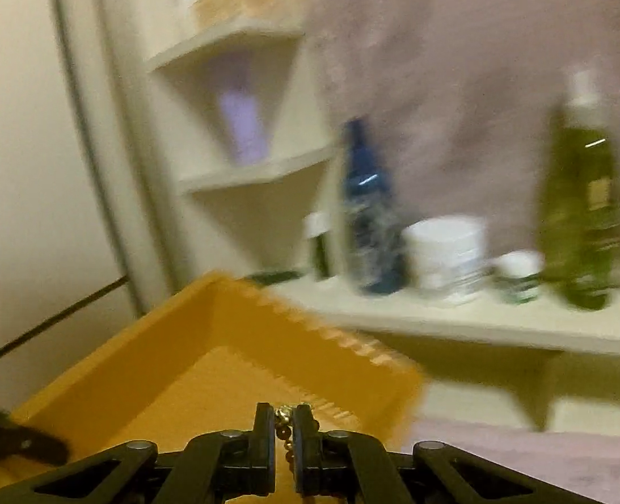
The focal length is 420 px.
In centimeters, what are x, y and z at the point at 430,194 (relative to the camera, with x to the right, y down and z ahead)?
(10.6, -5.3, 36.6)

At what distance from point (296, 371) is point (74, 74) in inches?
20.39

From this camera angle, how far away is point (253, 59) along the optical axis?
385 millimetres

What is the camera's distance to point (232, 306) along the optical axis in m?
0.380

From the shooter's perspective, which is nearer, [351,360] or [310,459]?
[310,459]

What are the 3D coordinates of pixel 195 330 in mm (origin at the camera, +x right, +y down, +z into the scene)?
(-99, 67, 357)

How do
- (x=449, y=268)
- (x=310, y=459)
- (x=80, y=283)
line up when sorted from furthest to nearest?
1. (x=80, y=283)
2. (x=449, y=268)
3. (x=310, y=459)

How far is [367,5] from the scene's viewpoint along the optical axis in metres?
0.331

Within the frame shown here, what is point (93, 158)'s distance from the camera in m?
0.552

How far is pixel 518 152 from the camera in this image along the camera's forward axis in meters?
0.315

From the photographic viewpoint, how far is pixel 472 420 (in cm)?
33.3

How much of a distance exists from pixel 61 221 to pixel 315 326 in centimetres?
38.7

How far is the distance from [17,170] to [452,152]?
50.6cm

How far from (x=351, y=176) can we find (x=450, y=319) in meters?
0.142

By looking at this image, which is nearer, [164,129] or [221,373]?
[221,373]

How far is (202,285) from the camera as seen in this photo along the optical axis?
1.196 ft

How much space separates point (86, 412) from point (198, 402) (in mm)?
101

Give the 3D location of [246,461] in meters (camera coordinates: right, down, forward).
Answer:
(-0.013, 0.045, 0.083)

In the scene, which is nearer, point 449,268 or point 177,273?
point 449,268

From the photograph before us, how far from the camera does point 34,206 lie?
475 millimetres

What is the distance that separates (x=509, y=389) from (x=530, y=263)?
0.131m

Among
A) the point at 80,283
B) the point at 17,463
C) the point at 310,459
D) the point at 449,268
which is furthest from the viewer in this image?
the point at 80,283

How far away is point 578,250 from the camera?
0.898 ft
